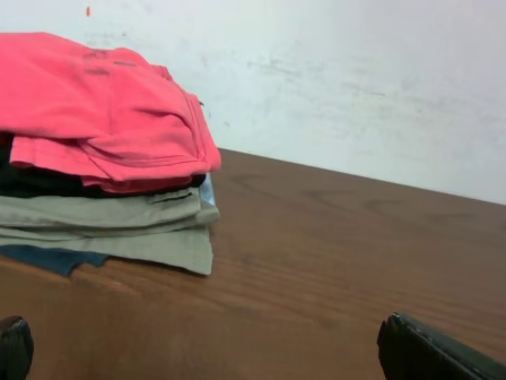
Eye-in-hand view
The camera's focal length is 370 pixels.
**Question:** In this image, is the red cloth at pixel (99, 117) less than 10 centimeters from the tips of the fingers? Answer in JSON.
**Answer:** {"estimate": false}

